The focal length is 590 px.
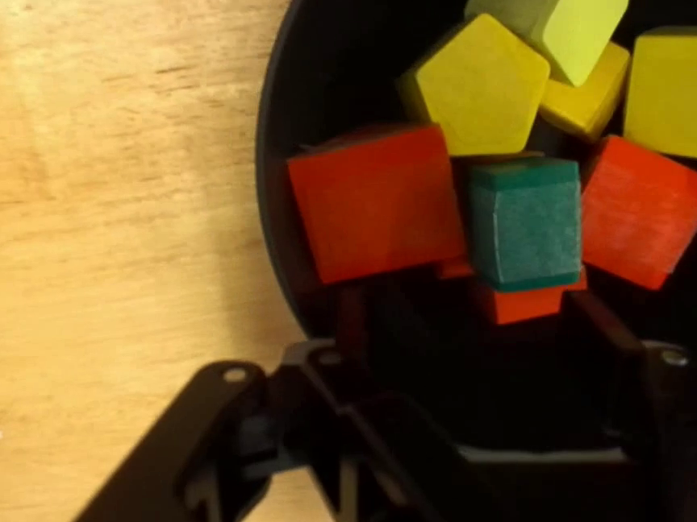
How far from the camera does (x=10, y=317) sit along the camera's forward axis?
0.723 feet

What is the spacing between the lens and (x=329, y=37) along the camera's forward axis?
16.7cm

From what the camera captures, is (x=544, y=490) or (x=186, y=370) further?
(x=186, y=370)

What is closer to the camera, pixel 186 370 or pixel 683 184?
pixel 683 184

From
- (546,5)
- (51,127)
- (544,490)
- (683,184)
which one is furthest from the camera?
(51,127)

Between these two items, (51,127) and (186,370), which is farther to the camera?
(186,370)

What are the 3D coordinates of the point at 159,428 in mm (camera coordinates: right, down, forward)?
(-32, 28, 100)

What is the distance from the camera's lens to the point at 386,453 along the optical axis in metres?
0.09

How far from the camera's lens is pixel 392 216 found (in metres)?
0.17

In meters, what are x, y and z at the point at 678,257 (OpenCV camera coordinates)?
(0.108, -0.001, 0.191)

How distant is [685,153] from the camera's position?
18.6cm

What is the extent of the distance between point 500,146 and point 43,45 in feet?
0.50

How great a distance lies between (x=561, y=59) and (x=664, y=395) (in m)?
0.10

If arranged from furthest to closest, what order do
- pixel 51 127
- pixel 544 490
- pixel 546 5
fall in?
pixel 51 127 → pixel 546 5 → pixel 544 490

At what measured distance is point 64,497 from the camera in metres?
0.24

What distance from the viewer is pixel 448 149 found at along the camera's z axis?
0.565 ft

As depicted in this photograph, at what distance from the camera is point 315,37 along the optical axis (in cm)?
15.8

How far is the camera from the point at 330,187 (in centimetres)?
16.9

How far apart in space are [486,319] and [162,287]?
0.12 m

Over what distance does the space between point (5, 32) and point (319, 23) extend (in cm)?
11.3

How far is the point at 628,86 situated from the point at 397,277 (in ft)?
0.32

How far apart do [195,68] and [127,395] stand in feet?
0.41

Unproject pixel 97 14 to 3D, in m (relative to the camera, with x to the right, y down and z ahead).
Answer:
(-0.082, -0.081, 0.198)
